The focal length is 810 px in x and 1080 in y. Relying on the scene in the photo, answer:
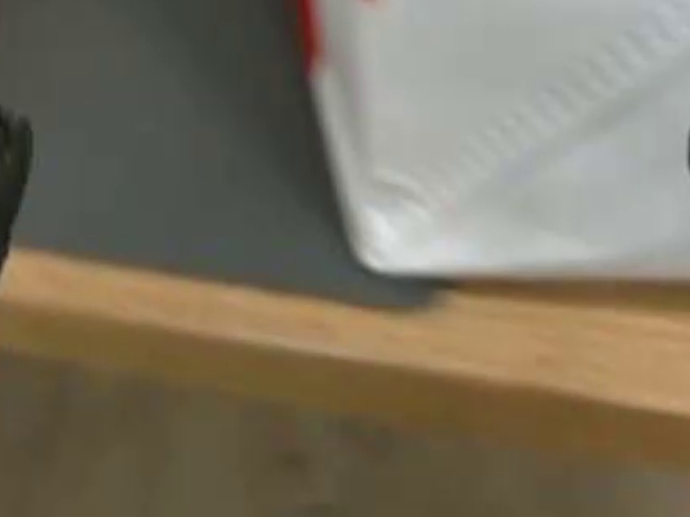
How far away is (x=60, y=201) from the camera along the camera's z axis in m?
0.25

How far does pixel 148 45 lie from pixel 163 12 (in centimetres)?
1.4

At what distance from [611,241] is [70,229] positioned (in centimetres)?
15.6

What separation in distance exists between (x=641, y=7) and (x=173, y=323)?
13.6 centimetres

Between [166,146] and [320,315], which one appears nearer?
[320,315]

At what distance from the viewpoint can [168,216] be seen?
0.805ft

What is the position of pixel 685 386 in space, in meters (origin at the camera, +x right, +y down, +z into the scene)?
(0.085, 0.023, 0.210)

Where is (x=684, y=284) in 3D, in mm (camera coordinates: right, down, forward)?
(90, 5, 222)

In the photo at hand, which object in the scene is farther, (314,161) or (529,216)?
(314,161)

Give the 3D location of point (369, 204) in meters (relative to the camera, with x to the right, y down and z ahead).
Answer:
(0.006, -0.011, 0.218)

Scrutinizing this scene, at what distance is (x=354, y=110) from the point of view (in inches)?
8.18

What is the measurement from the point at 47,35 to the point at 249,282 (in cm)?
12.0

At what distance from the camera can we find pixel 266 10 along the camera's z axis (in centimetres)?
28.8

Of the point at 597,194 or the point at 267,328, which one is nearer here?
the point at 597,194

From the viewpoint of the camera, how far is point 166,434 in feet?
3.50

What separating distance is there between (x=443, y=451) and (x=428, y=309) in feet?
2.82

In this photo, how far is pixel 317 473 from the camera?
1044 millimetres

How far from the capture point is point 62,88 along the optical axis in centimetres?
27.5

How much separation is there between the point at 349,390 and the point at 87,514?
0.89 meters

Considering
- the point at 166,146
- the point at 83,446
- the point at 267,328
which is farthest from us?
the point at 83,446

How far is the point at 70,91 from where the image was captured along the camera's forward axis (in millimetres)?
274

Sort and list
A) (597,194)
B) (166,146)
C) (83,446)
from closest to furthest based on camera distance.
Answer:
(597,194), (166,146), (83,446)

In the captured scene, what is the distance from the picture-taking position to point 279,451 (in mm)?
1056
